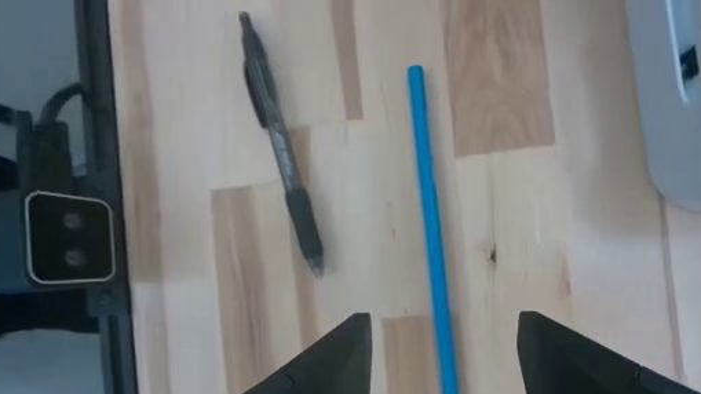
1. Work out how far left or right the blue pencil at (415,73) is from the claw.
0.4 centimetres to the left
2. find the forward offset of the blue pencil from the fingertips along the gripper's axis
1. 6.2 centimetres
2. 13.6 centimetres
2
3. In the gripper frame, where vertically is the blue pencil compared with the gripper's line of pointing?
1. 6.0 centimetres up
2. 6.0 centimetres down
1
